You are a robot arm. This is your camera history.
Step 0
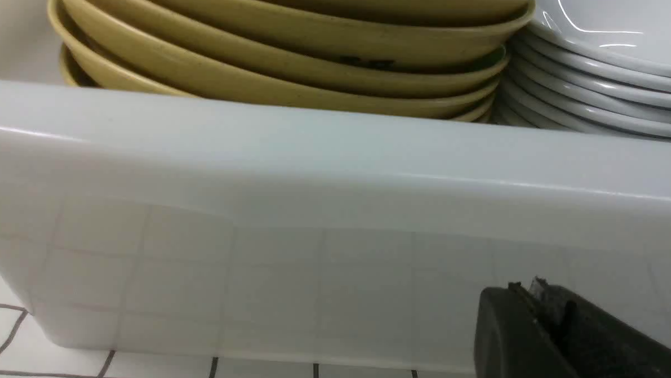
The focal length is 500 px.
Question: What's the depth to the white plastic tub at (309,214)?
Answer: It's 12.8 centimetres away.

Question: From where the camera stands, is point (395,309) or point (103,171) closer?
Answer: It's point (103,171).

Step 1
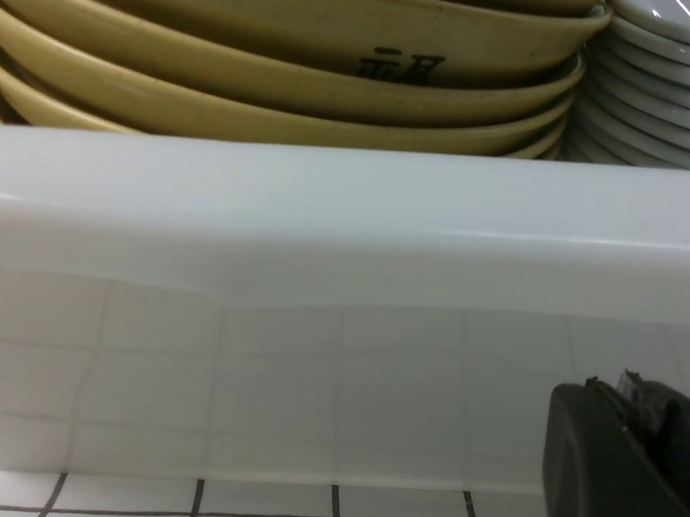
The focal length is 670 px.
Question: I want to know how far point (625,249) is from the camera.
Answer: Estimated at 12.1 centimetres.

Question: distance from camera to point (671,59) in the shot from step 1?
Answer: The camera is 20.2 centimetres from point (671,59) in the shot from step 1.

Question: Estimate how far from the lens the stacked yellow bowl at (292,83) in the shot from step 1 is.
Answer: The depth is 16.2 centimetres.

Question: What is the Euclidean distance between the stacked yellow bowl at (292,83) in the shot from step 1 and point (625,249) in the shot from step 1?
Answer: Around 8.5 centimetres.

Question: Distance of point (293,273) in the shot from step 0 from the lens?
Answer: Close to 15.7 centimetres.

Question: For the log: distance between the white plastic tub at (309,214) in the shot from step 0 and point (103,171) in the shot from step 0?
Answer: Around 5.1 centimetres, point to point.

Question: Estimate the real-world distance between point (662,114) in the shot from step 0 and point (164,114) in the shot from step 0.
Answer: About 18.6 centimetres.

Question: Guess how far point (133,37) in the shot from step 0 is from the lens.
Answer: Its depth is about 16.2 centimetres.

